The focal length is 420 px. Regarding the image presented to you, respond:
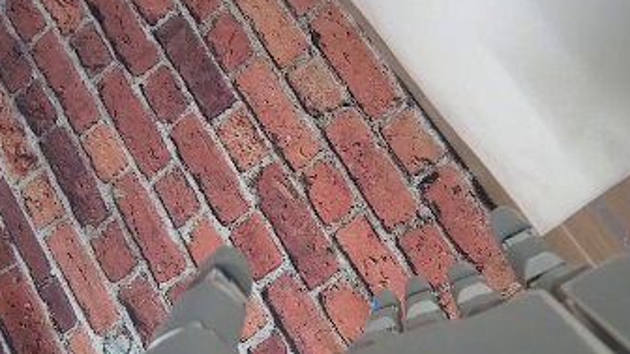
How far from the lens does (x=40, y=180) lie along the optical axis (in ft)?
2.520

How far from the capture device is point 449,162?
57.9 cm

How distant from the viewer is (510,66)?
0.252 meters

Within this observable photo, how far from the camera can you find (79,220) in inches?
28.85

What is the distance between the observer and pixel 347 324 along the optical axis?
22.81 inches

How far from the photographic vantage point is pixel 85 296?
70.9 centimetres

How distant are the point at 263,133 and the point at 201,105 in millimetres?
116

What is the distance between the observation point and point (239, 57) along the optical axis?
2.288 ft

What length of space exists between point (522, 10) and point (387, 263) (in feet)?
1.369

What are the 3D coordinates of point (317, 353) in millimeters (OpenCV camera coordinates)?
(6, 235, 584)

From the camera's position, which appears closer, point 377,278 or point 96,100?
point 377,278

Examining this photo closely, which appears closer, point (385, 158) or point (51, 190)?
point (385, 158)

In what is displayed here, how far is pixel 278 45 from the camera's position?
0.681 m

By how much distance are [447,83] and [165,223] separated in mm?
493

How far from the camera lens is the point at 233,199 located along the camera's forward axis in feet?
2.163

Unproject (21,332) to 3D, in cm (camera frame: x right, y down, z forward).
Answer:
(-48.5, 24.2, 72.8)

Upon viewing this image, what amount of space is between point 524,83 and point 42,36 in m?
0.842

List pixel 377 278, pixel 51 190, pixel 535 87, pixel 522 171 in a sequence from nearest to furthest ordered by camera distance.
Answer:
pixel 535 87, pixel 522 171, pixel 377 278, pixel 51 190

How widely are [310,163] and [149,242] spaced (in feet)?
0.942

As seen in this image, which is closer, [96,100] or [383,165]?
[383,165]

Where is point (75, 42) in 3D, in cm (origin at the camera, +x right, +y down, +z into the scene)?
(-40.7, -20.9, 78.9)

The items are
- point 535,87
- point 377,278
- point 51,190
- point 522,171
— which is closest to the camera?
point 535,87

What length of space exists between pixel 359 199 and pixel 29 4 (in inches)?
26.98
